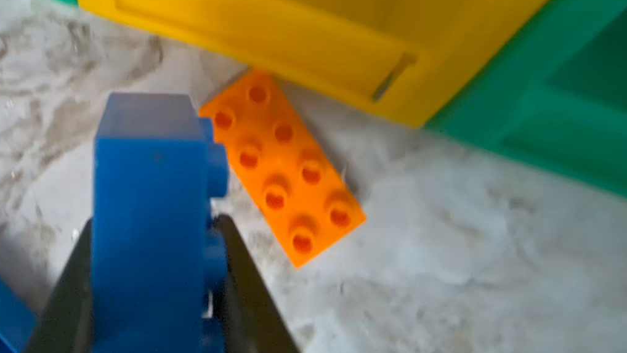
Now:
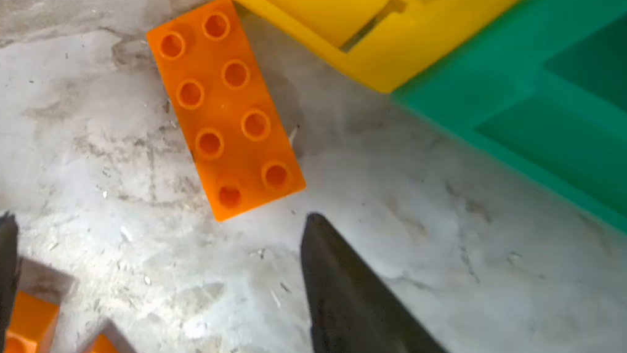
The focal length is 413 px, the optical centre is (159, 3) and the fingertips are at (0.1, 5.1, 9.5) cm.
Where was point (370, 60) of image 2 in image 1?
[399, 104]
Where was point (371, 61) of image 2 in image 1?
[400, 105]
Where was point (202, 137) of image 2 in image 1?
[267, 193]
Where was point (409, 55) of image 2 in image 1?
[431, 94]
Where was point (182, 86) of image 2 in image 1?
[240, 152]
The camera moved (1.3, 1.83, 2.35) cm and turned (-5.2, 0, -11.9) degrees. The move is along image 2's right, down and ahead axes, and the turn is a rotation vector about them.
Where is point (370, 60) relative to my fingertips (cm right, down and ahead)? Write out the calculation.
Match in image 1: (399, 104)
Lens distortion: small
Corrected for the turn = (399, 104) rotated by (5.2, 0, 11.9) degrees = (372, 111)
Shift in y = 111 − 60 = 51 px
Pixels from centre = 111 − 3 = 108 px
Depth = (focal length × move down − pixels from centre × move ahead) / shift = (413 × 1.83 − 108 × 2.35) / 51 = (755.79 − 253.8) / 51 = 501.99 / 51 = 9.8 cm
Right of the camera = (x − centre x) × depth / focal length = (370 − 159) × 9.8 / 413 = 5.0 cm
Down from the camera = (y − centre y) × depth / focal length = (60 − 3) × 9.8 / 413 = 1.4 cm
Offset = (right, down, depth) − fingertips = (5.0, 1.4, 9.8) − (0.1, 5.1, 9.5) = (4.9, -3.7, 0.3) cm
Between the fingers? no
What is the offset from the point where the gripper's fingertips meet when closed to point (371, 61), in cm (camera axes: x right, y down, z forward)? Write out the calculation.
Match in image 1: (400, 105)
Lens distortion: small
Corrected for the turn = (400, 105) rotated by (5.2, 0, 11.9) degrees = (373, 112)
Shift in y = 112 − 61 = 51 px
Pixels from centre = 112 − 3 = 109 px
Depth = (focal length × move down − pixels from centre × move ahead) / shift = (413 × 1.83 − 109 × 2.35) / 51 = (755.79 − 256.15) / 51 = 499.64 / 51 = 9.8 cm
Right of the camera = (x − centre x) × depth / focal length = (371 − 159) × 9.8 / 413 = 5.0 cm
Down from the camera = (y − centre y) × depth / focal length = (61 − 3) × 9.8 / 413 = 1.4 cm
Offset = (right, down, depth) − fingertips = (5.0, 1.4, 9.8) − (0.1, 5.1, 9.5) = (4.9, -3.7, 0.3) cm
Between the fingers? no
